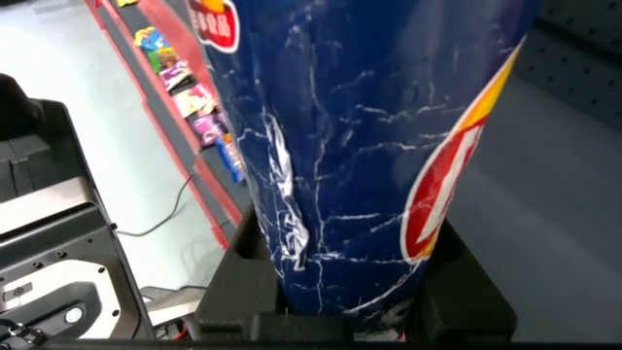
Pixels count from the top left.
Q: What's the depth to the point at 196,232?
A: 1084 millimeters
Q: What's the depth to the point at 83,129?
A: 1385 millimeters
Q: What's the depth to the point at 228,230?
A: 1024 millimeters
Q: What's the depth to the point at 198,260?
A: 1035 millimeters
